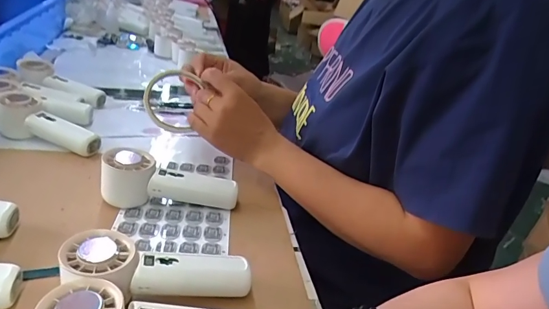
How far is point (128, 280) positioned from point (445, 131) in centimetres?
31.5

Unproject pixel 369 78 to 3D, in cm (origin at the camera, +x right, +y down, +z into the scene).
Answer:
(10.9, -8.6, 46.9)

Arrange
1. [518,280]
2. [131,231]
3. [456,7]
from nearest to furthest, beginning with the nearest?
1. [518,280]
2. [456,7]
3. [131,231]

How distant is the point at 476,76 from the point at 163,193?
34.7cm

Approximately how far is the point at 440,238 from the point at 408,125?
0.117 metres

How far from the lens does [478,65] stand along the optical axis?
1.235 feet

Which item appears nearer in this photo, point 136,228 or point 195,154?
point 136,228

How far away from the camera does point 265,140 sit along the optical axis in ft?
1.680

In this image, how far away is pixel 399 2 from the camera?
48.8 cm

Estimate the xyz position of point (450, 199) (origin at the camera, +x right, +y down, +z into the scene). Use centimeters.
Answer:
(16.2, 4.2, 37.6)

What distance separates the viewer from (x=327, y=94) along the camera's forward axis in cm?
52.5

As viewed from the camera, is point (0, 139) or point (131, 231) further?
point (0, 139)

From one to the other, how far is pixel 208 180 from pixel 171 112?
11.51 inches

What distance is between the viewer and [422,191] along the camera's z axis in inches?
15.91

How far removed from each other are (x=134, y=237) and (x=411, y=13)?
0.390 metres

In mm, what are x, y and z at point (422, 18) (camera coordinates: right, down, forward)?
(156, -143, 438)

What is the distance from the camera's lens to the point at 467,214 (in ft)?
1.213

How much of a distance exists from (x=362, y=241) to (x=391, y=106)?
150mm

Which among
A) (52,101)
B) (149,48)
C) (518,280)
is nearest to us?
(518,280)

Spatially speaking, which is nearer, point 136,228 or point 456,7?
point 456,7

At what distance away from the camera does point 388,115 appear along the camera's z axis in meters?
0.433

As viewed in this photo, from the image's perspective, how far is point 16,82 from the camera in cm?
64.5

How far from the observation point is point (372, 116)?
0.440m
